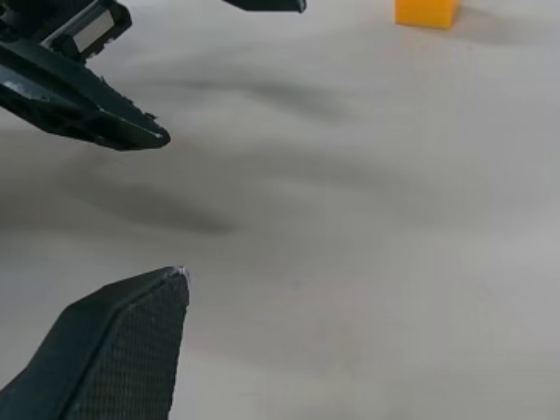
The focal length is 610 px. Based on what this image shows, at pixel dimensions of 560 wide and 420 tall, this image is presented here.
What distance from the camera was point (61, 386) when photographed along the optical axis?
0.066 meters

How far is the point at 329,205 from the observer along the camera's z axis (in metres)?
0.228

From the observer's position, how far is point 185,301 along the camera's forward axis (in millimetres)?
104

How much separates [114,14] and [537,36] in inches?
8.04

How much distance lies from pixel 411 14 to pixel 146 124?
0.592 feet

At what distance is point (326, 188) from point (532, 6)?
0.595ft

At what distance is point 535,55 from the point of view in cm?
29.1

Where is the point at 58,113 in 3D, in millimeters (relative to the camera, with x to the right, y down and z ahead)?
(-67, -29, 194)

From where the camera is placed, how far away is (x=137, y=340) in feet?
0.268

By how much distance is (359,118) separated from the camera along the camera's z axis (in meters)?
0.268

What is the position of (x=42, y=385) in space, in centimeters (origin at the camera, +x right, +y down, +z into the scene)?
(-2.5, 1.8, 6.6)

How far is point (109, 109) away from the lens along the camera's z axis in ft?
0.607

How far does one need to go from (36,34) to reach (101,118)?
0.203 feet

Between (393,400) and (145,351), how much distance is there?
0.100 metres

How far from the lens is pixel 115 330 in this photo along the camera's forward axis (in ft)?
0.246

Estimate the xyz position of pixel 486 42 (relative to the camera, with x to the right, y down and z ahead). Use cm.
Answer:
(10.5, -8.6, 30.4)

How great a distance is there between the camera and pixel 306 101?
0.280m
